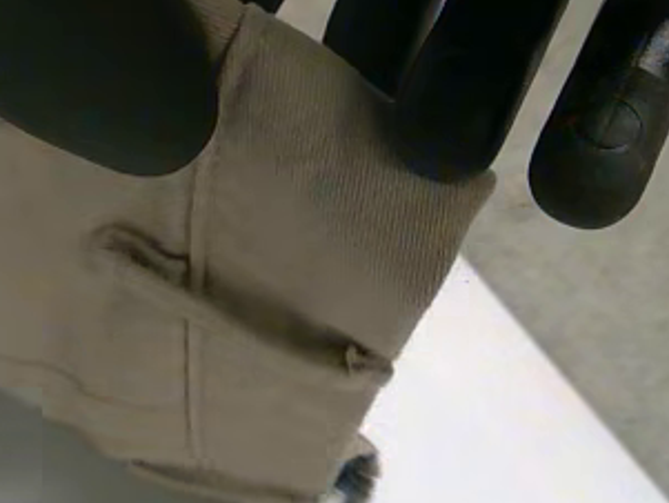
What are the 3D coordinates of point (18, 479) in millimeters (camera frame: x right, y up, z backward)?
(-122, -88, -342)

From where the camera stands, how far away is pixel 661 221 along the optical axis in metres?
0.686

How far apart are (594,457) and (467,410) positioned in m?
0.146

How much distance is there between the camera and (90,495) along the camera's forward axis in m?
0.358

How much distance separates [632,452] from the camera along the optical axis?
0.731 meters

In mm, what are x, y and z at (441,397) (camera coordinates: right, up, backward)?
(71, -96, -590)

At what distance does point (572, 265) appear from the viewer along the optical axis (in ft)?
2.384

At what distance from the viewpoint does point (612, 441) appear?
0.725m

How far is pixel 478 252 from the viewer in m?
0.762

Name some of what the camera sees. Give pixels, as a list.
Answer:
- waistband (305,190)

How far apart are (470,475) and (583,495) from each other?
0.128 metres

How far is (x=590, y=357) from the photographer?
734mm

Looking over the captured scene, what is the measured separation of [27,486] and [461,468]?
0.954 ft

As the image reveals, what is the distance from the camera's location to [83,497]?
0.355m
